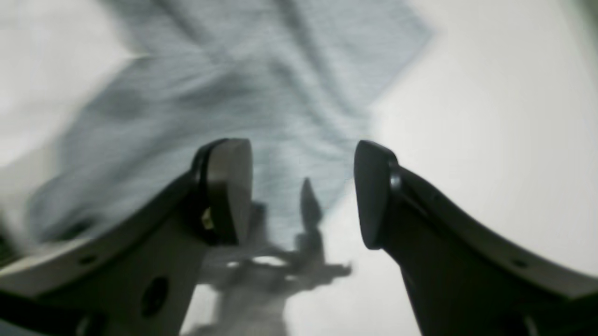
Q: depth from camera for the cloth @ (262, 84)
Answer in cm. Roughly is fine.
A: 23
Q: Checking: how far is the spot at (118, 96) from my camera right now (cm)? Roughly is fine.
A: 20
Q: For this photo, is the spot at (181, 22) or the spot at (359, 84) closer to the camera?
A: spot at (181, 22)
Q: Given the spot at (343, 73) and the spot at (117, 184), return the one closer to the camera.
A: spot at (117, 184)
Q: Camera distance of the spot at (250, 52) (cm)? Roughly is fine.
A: 23
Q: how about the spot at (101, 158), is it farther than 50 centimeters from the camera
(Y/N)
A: N
